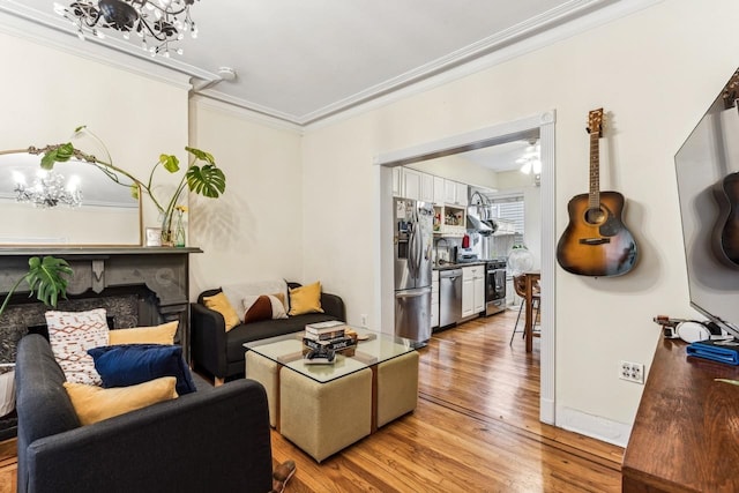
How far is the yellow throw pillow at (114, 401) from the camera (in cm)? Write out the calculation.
Edge pixels: (70, 401), (178, 395)
Physical size: about 37.1 cm
Apparent size = sqrt((178 - 70)^2 + (401 - 395)^2) = 108 px
Focal length: about 350 px
Depth = focal length * physical size / apparent size = 350 * 37.1 / 108 = 120.2 cm
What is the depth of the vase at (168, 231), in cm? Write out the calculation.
Edge pixels: (167, 214), (166, 246)
Physical size: about 27.6 cm
Apparent size = sqrt((167 - 166)^2 + (246 - 214)^2) = 32 px
Depth = focal length * physical size / apparent size = 350 * 27.6 / 32 = 301.9 cm
